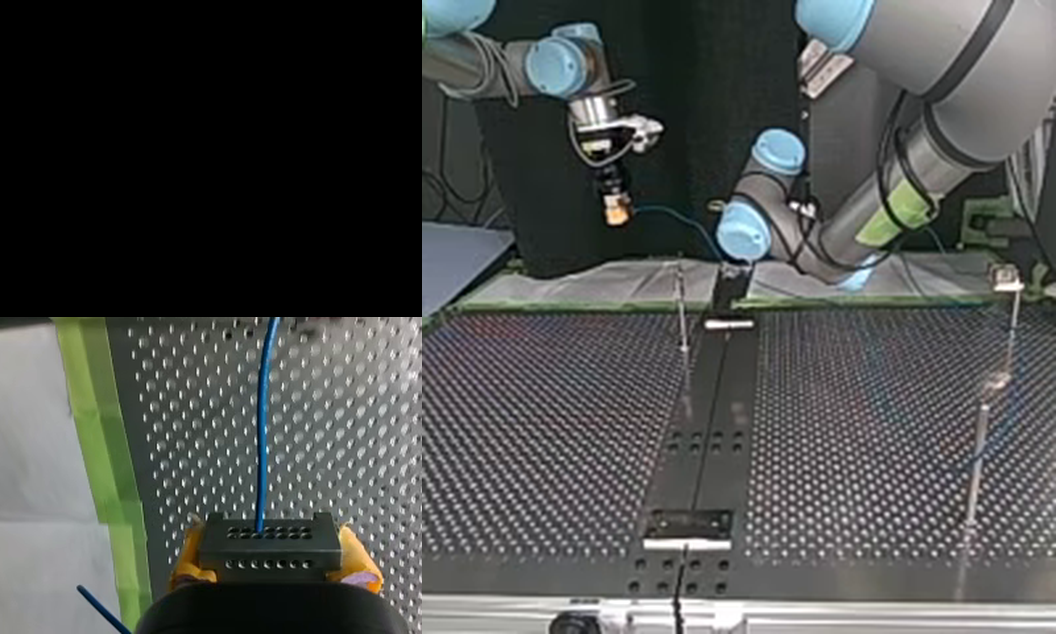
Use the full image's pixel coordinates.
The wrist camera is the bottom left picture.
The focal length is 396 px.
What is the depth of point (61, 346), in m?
0.38
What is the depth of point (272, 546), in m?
0.11
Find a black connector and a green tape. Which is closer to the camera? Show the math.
Black connector: pixel (269, 536), depth ≈ 11.9 cm
Green tape: pixel (95, 436), depth ≈ 40.7 cm
Comparison: 11.9 < 40.7
Closer: black connector
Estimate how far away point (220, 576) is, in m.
0.12
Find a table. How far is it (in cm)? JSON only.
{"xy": [409, 449], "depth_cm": 38.4}
